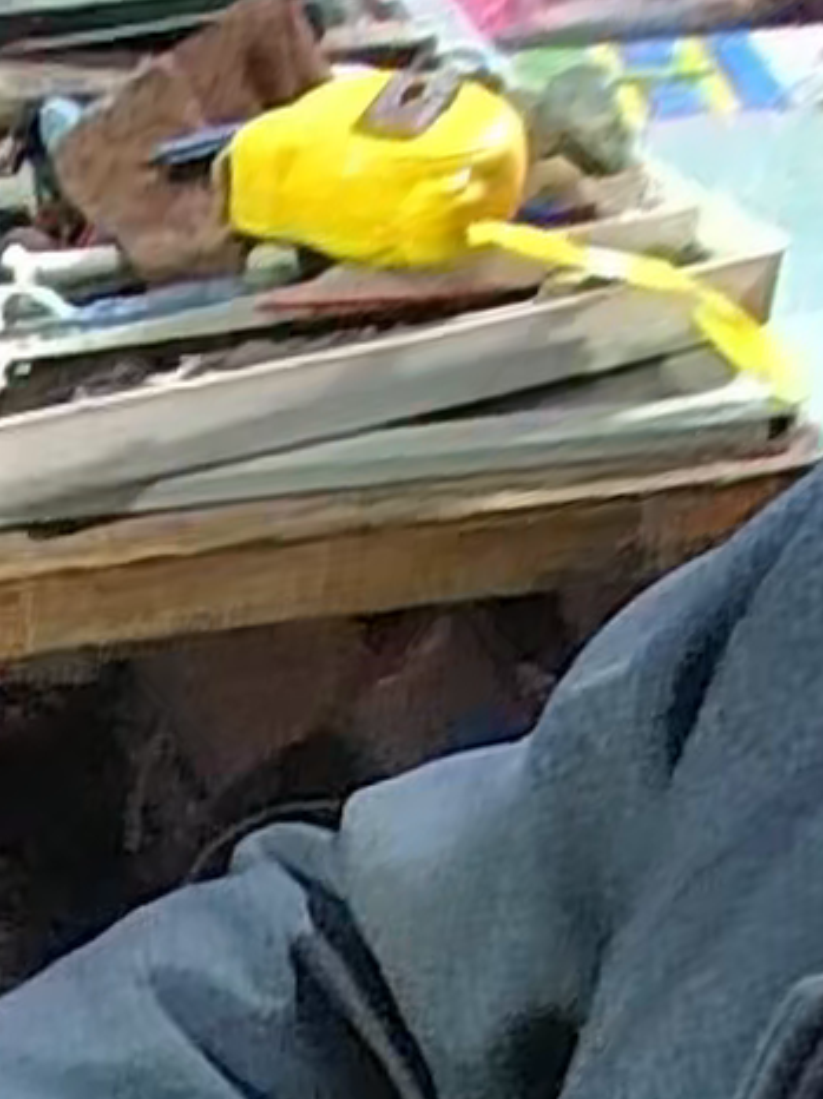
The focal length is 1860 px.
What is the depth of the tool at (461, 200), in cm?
58.0
